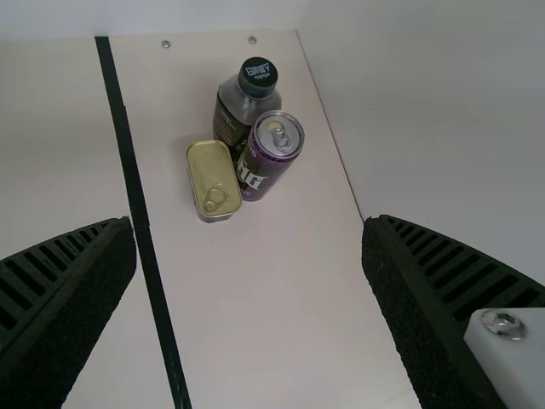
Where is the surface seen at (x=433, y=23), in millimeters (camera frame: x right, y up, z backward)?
(162, 183, -336)

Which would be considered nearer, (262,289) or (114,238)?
(114,238)

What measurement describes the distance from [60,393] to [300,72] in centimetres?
56.7

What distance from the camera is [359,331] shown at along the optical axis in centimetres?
46.4

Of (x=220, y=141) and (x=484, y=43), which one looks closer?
(x=484, y=43)

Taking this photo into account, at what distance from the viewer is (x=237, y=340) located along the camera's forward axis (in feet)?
1.37

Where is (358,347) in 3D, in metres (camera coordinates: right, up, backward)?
(0.118, -0.197, -0.458)

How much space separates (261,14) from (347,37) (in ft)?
0.52

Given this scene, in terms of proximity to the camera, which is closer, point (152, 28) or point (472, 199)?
point (472, 199)

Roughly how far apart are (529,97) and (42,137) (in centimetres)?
52.9

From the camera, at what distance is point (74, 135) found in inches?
17.22

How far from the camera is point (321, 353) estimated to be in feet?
1.45

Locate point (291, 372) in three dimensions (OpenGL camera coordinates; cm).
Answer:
(2.4, -21.5, -42.4)

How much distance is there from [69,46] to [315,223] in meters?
0.43

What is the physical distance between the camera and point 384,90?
42.0cm

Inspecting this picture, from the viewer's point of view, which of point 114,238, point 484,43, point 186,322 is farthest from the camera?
point 186,322

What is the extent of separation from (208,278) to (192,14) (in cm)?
38.6

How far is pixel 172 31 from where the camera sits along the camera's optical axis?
1.698 ft

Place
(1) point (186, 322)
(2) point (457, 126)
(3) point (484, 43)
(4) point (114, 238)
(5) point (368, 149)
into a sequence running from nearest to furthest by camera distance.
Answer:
(4) point (114, 238) → (3) point (484, 43) → (2) point (457, 126) → (1) point (186, 322) → (5) point (368, 149)

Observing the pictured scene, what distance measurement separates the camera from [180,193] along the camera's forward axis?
453 mm

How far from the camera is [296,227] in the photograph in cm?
48.3

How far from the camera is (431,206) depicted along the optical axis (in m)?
0.39

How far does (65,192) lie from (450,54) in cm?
46.3
